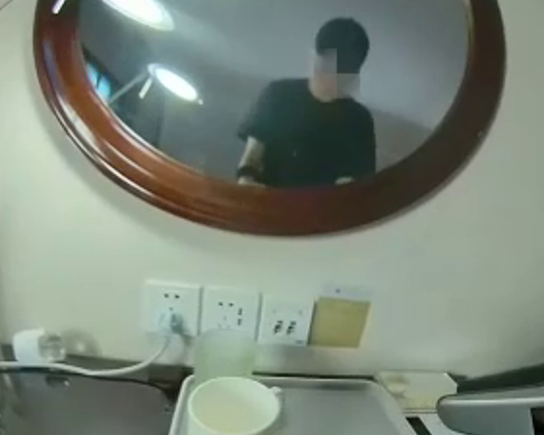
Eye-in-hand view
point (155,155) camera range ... 16.9 in.
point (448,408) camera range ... 5.3 in.
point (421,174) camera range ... 18.5 in.
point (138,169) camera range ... 16.6 in.
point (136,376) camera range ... 15.7 in.
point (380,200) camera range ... 18.1 in.
